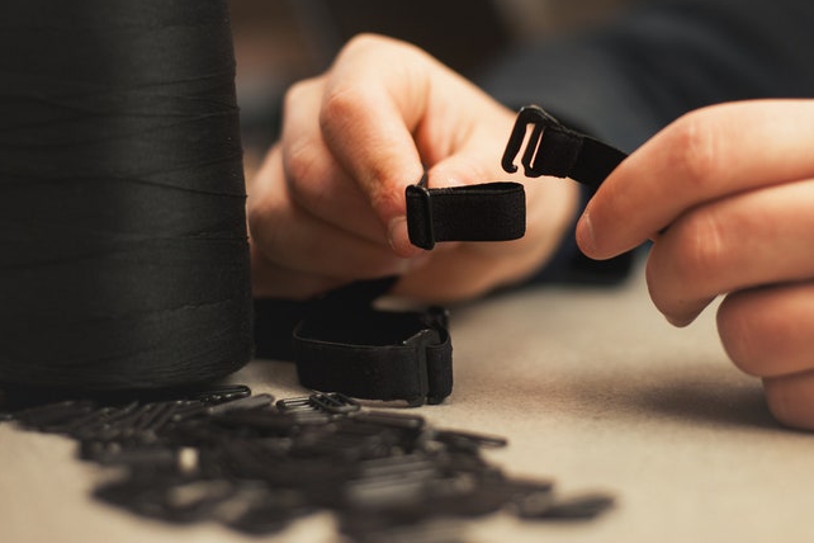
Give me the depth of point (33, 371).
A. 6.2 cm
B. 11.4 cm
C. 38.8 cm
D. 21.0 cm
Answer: C
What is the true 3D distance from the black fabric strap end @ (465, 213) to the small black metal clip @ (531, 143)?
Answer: 2.5 cm
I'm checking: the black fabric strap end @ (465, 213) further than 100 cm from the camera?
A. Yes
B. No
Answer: B
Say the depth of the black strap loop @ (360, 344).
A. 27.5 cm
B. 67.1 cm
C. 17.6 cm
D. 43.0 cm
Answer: D
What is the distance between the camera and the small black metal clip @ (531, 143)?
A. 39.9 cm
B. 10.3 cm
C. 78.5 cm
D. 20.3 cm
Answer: A
